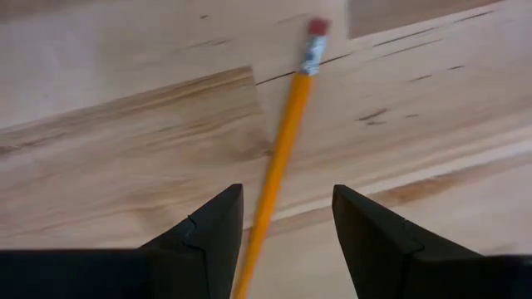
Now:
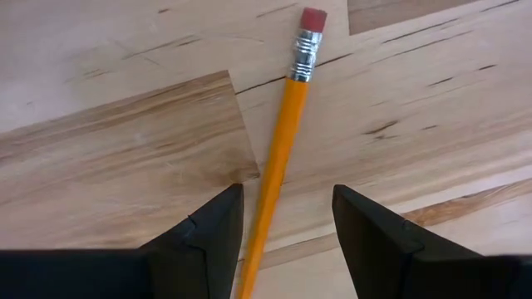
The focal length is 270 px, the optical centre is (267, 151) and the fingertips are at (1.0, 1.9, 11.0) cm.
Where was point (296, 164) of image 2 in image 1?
[301, 144]
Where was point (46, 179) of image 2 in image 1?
[98, 152]
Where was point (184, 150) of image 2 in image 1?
[213, 130]
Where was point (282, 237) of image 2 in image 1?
[288, 208]
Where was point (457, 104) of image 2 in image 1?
[434, 96]
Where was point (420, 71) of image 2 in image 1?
[404, 69]
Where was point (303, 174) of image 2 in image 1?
[307, 154]
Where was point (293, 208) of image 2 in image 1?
[296, 182]
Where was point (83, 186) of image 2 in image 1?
[128, 159]
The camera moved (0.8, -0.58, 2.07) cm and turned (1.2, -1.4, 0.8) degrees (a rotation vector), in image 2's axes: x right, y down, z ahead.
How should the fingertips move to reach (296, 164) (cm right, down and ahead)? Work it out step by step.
In image 1: (301, 144)
Lens distortion: small
Without the rotation = (301, 144) rotated by (-1.2, 1.4, -0.8) degrees = (308, 149)
Disparity in y = 149 − 164 = -15 px
Pixels from centre = 149 − 151 = -2 px
Depth = (focal length × move down − pixels from centre × move ahead) / disparity = (270 × (-0.58) − (-2) × 2.07) / (-15) = (-156.6 − (-4.14)) / (-15) = -152.46 / (-15) = 10.2 cm
Right of the camera = (x − centre x) × depth / focal length = (296 − 267) × 10.2 / 270 = 1.1 cm
Down from the camera = (y − centre y) × depth / focal length = (164 − 151) × 10.2 / 270 = 0.5 cm
From the fingertips = (right, down, depth) − fingertips = (1.1, 0.5, 10.2) − (1.0, 1.9, 11.0) = (0.1, -1.4, -0.8) cm
Would closing now pinch that exact spot? maybe
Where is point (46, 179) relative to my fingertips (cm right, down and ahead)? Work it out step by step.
In image 1: (98, 152)
Lens distortion: small
Without the rotation = (98, 152) rotated by (-1.2, 1.4, -0.8) degrees = (107, 160)
Disparity in x = 107 − 46 = 61 px
Pixels from centre = 107 − 267 = -160 px
Depth = (focal length × move right − pixels from centre × move ahead) / disparity = (270 × 0.8 − (-160) × 2.07) / 61 = (216 − (-331.2)) / 61 = 547.2 / 61 = 9.0 cm
Right of the camera = (x − centre x) × depth / focal length = (46 − 267) × 9.0 / 270 = -7.4 cm
Down from the camera = (y − centre y) × depth / focal length = (179 − 151) × 9.0 / 270 = 0.9 cm
From the fingertips = (right, down, depth) − fingertips = (-7.4, 0.9, 9.0) − (1.0, 1.9, 11.0) = (-8.4, -1.0, -2.0) cm
Would closing now pinch that exact spot? no
